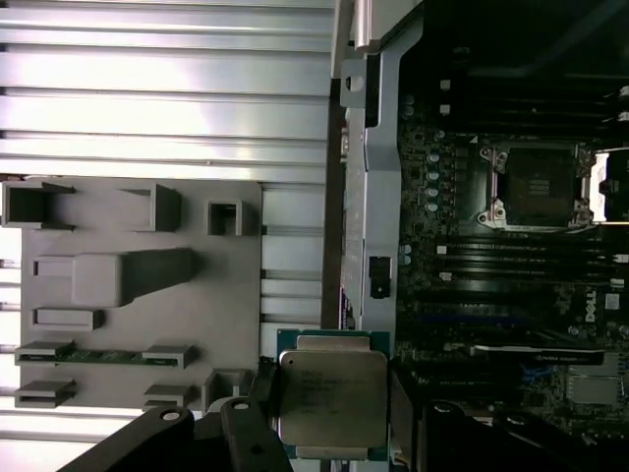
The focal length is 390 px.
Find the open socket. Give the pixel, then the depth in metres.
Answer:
[539, 184], 0.327 metres

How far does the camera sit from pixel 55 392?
1.079 feet

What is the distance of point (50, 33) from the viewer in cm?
35.4

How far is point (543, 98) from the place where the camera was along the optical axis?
327mm

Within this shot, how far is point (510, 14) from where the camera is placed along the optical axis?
24.4 centimetres

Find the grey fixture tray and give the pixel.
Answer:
(148, 295)

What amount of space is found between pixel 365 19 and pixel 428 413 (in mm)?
175

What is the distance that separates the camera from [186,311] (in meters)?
0.350

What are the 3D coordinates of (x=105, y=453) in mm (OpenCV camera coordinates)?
(-44, 45, 82)

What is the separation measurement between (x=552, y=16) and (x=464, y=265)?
185 millimetres

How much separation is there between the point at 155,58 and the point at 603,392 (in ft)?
1.606

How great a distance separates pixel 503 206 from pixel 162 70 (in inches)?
12.79

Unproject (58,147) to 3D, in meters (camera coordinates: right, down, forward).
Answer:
(-0.234, -0.088, 0.356)

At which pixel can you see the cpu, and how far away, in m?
[332, 397], 0.152 m

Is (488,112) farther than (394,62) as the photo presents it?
Yes

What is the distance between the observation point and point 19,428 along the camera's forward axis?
36.0 cm

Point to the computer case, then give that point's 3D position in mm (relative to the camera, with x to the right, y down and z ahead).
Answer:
(379, 176), at (31, -31, 181)

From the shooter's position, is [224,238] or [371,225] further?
[224,238]

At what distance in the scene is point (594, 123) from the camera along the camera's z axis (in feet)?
1.067

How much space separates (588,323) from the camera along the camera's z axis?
33.1 cm

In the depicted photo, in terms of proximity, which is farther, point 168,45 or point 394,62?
point 168,45
